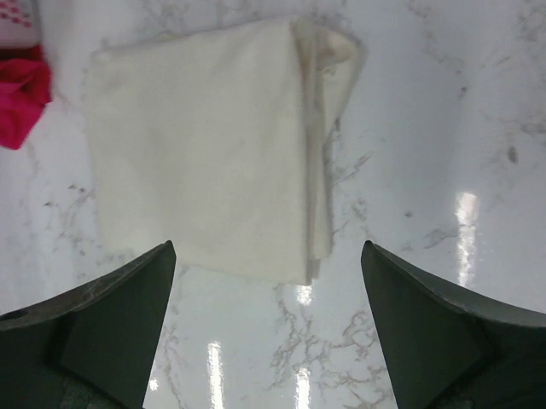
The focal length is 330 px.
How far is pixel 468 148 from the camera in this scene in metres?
0.239

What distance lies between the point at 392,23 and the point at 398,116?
6.8 centimetres

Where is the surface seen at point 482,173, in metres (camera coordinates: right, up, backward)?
(0.152, 0.023, -0.238)

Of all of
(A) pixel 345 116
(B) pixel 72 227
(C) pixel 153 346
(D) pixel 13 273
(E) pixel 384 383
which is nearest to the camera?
(C) pixel 153 346

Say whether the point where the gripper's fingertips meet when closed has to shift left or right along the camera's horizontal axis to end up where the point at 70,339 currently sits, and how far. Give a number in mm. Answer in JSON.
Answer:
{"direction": "left", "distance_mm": 42}

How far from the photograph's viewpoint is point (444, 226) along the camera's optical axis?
0.255 meters

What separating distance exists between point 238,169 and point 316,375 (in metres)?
0.218

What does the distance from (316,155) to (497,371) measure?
0.743 feet

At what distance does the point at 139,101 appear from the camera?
33.3 cm

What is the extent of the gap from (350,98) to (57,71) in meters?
0.366

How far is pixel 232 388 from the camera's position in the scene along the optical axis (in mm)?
382

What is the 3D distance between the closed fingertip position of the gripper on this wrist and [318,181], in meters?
0.147

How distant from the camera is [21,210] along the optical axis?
1.638 ft

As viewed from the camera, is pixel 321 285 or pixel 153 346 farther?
pixel 321 285

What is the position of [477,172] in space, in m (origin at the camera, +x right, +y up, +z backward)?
(0.149, 0.024, -0.240)

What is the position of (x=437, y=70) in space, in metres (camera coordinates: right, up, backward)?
(0.120, 0.098, -0.239)

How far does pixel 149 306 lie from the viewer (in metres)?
0.119

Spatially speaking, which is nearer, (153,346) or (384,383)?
(153,346)

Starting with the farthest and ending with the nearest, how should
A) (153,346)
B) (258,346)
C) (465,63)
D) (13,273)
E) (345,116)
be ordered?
(13,273), (258,346), (345,116), (465,63), (153,346)

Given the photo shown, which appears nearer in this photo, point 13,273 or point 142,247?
point 142,247

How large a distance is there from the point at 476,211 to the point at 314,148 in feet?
0.428

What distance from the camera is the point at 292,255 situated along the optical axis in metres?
0.297

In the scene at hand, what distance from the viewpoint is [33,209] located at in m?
0.484

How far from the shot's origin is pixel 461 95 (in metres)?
0.235

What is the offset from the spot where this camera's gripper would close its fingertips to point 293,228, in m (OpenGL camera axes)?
(0.020, 0.001, -0.138)

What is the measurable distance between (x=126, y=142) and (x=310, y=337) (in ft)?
0.899

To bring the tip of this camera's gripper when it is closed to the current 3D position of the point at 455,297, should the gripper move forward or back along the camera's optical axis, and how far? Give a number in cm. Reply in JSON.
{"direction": "back", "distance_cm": 6.4}
